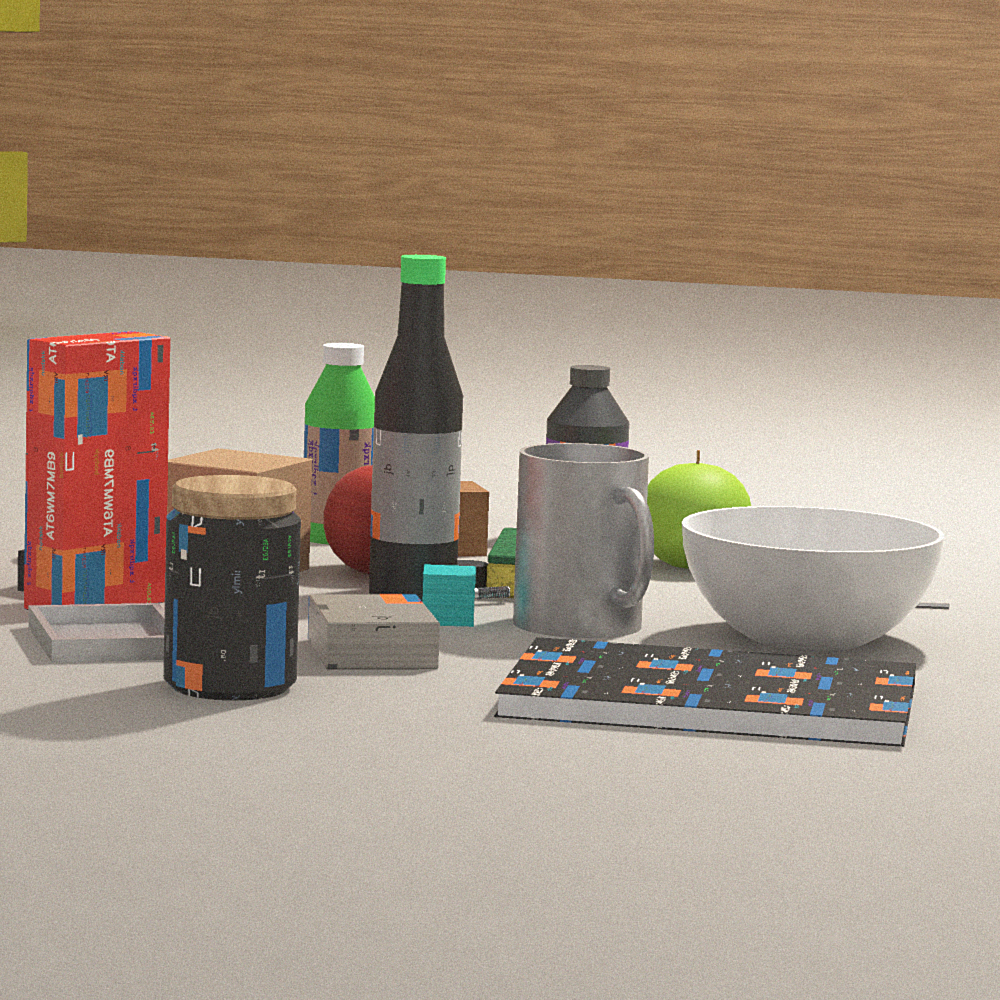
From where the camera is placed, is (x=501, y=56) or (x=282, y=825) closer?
(x=282, y=825)

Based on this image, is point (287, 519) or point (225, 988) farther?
point (287, 519)

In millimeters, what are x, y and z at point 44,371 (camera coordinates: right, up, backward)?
(-293, 83, -2091)

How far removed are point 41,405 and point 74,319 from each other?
170.4 cm

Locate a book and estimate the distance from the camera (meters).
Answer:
(711, 691), 1.894 meters

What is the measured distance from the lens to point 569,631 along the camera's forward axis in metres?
2.102

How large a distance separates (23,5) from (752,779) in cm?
181.0

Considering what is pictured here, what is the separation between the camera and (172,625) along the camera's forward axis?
6.220 feet

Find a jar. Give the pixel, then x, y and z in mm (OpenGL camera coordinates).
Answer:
(232, 587), at (-154, -50, -1875)

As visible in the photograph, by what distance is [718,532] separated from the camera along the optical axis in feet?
7.122

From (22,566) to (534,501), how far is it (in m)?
0.355

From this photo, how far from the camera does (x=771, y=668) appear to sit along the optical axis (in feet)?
6.437

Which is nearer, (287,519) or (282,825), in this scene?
(282,825)

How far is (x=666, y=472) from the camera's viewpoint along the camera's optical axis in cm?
234.3

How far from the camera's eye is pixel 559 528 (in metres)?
2.093

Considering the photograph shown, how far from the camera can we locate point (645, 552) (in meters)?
2.068

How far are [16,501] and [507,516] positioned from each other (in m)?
0.383

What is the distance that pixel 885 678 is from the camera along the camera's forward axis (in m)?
1.946

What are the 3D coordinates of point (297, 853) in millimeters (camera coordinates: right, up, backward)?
(-98, -171, -1576)
